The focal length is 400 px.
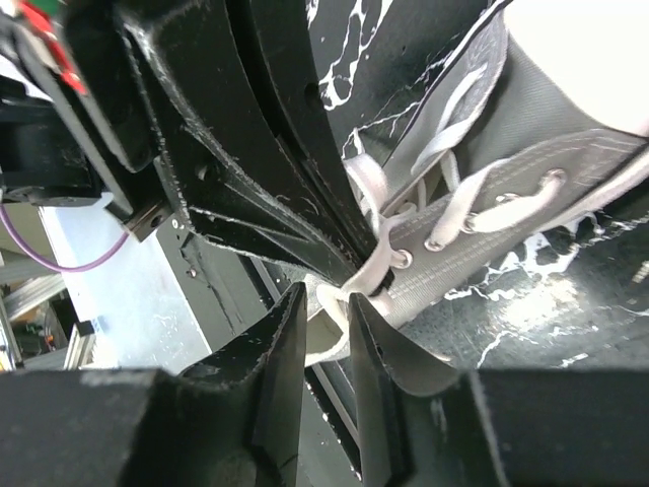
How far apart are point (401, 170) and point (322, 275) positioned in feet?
0.23

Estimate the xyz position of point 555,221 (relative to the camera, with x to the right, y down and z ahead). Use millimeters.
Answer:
(94, -11, 163)

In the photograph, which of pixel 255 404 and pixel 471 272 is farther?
pixel 471 272

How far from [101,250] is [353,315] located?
0.60 meters

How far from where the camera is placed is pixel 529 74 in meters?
0.14

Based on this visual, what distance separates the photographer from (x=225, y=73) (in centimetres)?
9.6

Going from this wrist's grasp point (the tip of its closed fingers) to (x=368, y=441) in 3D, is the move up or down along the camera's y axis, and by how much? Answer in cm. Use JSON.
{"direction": "down", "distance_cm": 2.7}

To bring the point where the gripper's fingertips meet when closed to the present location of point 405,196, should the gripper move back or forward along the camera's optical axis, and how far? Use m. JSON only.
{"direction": "forward", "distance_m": 0.023}

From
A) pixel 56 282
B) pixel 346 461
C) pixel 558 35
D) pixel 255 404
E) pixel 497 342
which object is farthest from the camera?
pixel 56 282

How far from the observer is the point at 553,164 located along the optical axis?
136mm

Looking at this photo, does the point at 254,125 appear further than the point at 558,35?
No

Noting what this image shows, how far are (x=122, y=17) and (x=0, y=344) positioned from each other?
235.7 centimetres

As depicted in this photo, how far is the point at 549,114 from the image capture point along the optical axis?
13.9 centimetres

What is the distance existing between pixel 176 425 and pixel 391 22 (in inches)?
9.35

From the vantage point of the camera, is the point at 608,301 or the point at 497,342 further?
the point at 497,342

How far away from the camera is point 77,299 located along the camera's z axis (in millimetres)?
768

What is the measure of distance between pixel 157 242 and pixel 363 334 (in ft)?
1.39

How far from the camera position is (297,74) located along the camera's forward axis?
0.11 m

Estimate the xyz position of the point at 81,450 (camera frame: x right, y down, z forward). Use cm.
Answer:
(-1.9, 1.6, 3.0)

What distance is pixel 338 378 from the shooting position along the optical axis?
0.31 m

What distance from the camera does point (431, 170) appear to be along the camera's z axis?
0.564ft

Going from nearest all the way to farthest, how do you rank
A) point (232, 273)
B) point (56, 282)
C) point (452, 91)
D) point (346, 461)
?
1. point (452, 91)
2. point (346, 461)
3. point (232, 273)
4. point (56, 282)

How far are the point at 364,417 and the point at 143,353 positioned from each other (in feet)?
1.83

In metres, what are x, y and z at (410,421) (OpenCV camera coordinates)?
(0.010, 0.022, 0.049)

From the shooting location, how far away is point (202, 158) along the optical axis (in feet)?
0.43

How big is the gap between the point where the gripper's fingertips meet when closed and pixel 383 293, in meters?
0.03

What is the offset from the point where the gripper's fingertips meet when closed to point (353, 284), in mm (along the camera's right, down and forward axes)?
(11, -6, 0)
